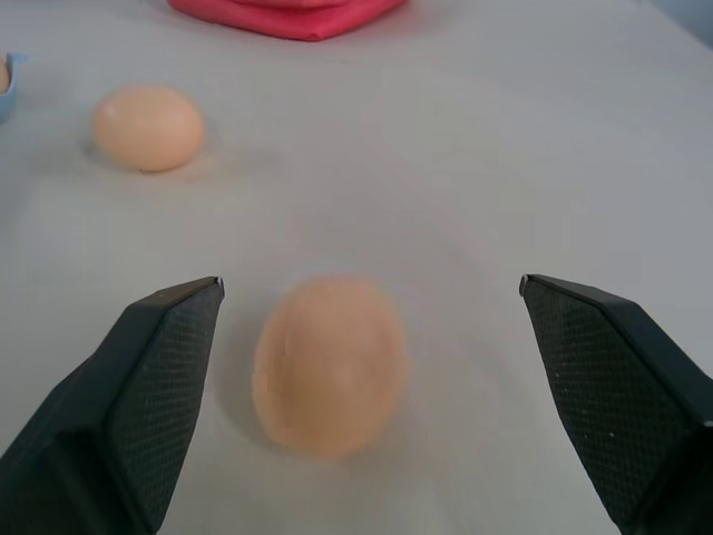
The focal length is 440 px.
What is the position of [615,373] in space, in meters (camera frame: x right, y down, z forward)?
(0.042, 0.017, 0.069)

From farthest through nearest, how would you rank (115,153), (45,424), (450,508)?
(115,153) → (450,508) → (45,424)

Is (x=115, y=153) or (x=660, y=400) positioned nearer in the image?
(x=660, y=400)

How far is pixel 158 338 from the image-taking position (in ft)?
0.23

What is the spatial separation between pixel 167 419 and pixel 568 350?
0.07 meters

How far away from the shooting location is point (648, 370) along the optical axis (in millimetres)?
63

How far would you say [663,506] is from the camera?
0.06 meters

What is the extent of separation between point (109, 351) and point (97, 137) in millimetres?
170

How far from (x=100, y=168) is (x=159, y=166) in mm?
42

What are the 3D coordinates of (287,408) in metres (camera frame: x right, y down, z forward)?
(-0.018, 0.041, 0.125)

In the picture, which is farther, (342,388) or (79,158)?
(79,158)

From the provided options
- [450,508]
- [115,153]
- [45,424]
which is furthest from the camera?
[115,153]

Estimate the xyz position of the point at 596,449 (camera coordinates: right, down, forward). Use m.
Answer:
(0.041, 0.031, 0.074)

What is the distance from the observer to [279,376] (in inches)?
5.07

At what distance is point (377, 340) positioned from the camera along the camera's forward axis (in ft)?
0.44

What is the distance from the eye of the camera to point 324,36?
1.138ft

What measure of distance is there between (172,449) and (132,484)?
1.2 centimetres

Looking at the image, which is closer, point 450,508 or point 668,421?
point 668,421

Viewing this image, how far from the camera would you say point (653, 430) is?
6.1 centimetres

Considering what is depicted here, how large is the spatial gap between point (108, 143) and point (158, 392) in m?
0.17

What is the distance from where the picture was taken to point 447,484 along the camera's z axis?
116mm

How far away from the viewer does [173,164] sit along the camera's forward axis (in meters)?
0.21
